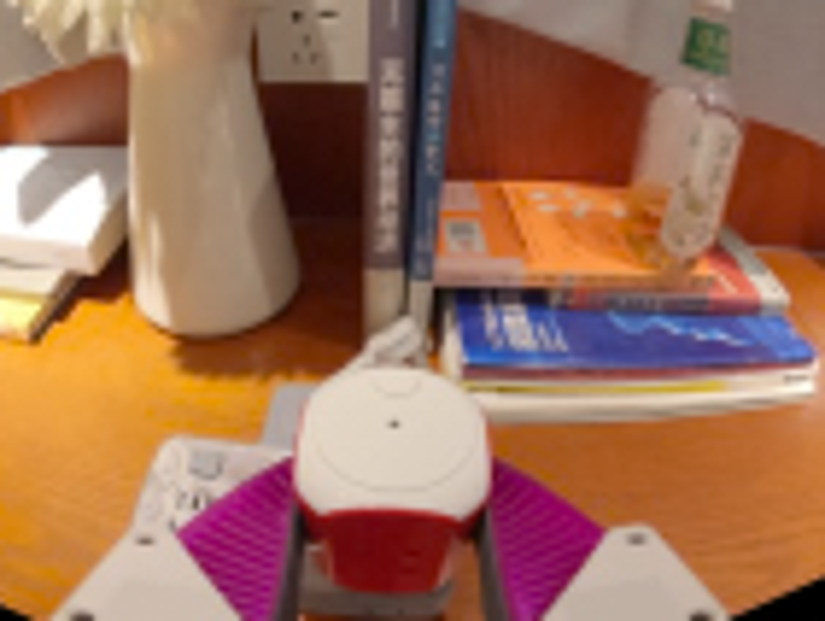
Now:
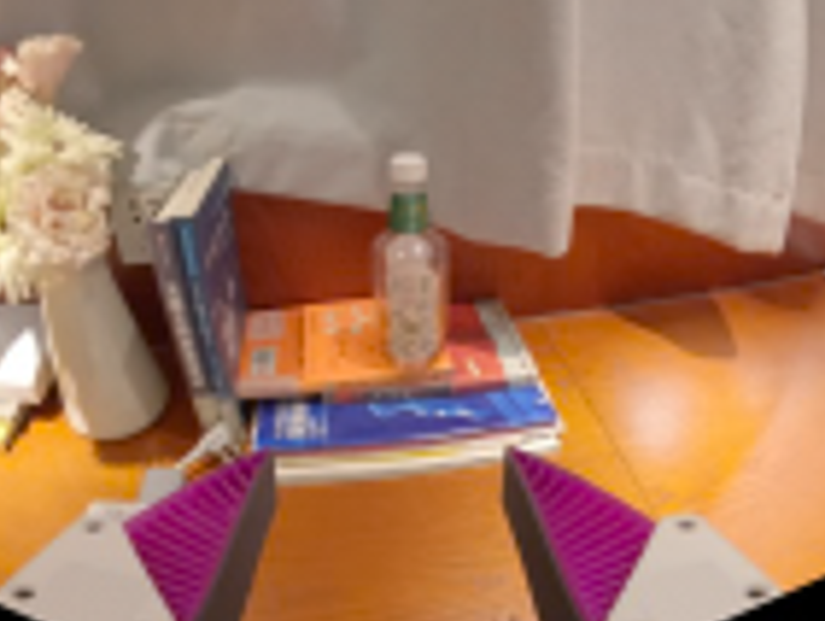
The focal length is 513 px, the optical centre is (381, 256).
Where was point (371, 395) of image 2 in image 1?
[615, 301]
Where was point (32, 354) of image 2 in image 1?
[96, 202]
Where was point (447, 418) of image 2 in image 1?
[709, 343]
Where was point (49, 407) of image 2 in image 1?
[110, 281]
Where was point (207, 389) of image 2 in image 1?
[397, 259]
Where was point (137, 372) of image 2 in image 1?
[266, 231]
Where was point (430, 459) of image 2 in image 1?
[696, 397]
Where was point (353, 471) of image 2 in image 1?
[602, 408]
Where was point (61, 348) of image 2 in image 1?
[151, 179]
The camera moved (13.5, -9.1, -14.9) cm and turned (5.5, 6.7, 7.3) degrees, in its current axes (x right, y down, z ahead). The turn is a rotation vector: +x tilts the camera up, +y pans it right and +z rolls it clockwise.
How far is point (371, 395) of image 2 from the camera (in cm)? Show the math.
Match in image 1: (615, 301)
Lens distortion: too large to triangulate
Depth by eye ≈ 48.7 cm
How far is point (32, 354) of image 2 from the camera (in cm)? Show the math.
Match in image 1: (96, 202)
Lens distortion: too large to triangulate
Depth by eye ≈ 48.4 cm
